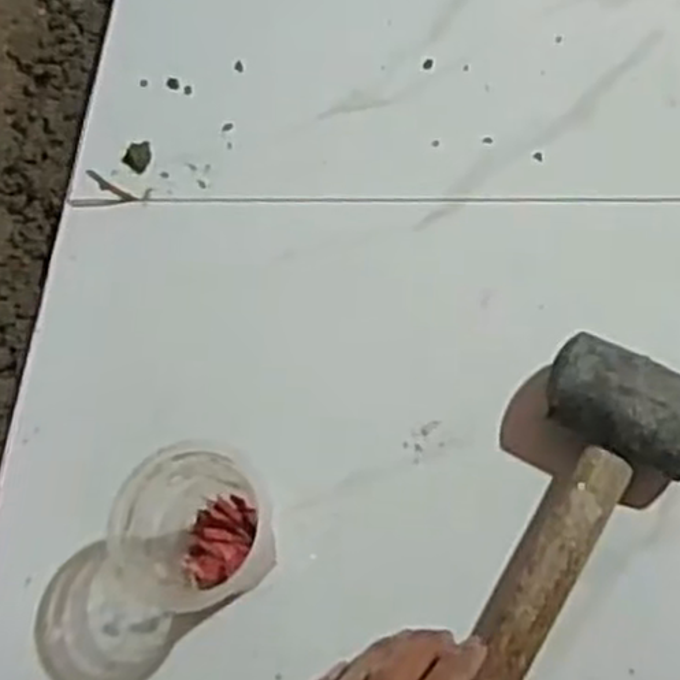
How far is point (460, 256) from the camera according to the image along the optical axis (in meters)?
0.569

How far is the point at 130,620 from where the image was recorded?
1.742ft

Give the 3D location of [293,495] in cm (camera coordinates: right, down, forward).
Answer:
(-2.3, 8.2, 53.3)

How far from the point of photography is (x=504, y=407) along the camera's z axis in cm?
53.5

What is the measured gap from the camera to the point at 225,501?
50.2cm

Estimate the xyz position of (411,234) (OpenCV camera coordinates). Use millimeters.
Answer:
(46, -68, 581)

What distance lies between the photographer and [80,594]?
1.757 ft

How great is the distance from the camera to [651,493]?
0.507 m

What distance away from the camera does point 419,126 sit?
0.607m

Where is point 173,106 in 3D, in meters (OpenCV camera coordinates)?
(-0.115, -0.163, 0.636)

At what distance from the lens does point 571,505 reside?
1.583ft

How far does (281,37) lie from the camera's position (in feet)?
2.119
